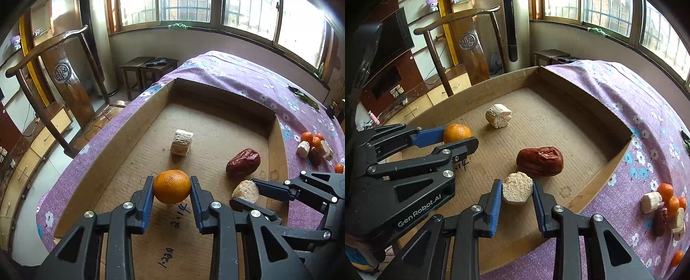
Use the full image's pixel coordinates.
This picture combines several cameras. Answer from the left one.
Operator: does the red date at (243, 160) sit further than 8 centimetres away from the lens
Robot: Yes.
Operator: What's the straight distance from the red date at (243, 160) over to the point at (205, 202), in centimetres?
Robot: roughly 8.2 centimetres
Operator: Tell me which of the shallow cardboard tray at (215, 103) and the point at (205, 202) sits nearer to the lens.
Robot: Going with the point at (205, 202).
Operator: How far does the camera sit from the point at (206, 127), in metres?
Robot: Somewhere near 0.199 metres.
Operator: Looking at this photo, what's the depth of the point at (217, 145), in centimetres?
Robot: Around 18.0 centimetres.
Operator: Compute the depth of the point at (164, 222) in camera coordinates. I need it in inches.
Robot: Approximately 4.6 inches.
